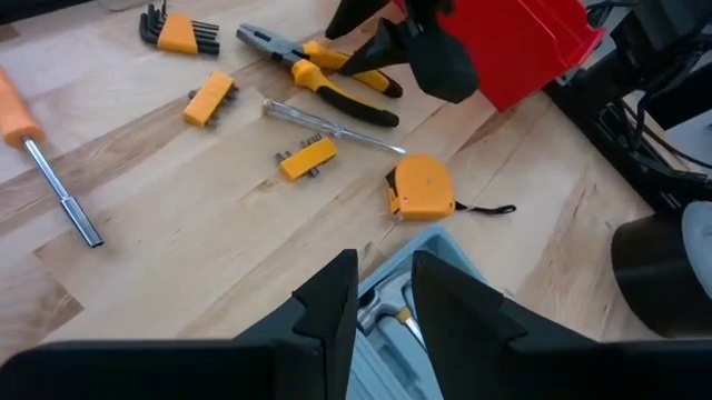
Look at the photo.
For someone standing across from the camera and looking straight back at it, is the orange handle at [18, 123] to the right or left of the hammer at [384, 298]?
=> right
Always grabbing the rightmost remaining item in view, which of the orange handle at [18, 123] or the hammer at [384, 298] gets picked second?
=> the orange handle
